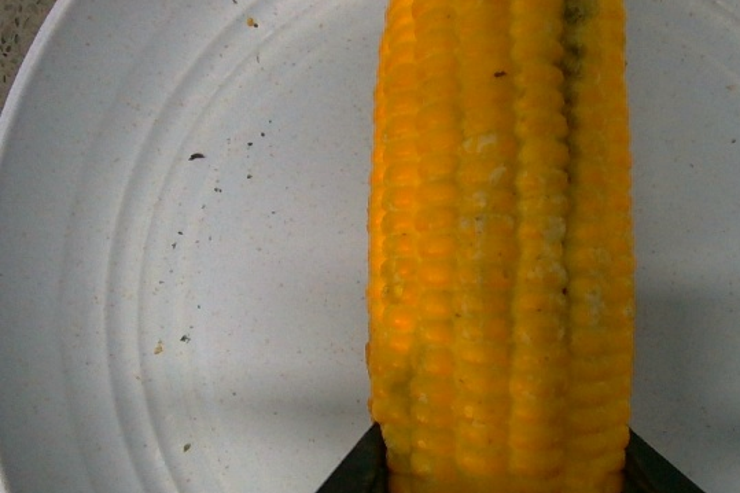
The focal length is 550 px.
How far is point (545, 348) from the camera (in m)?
0.080
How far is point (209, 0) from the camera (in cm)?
11.9
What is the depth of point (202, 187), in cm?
13.2
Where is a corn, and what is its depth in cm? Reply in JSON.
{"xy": [501, 287], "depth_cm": 7.9}
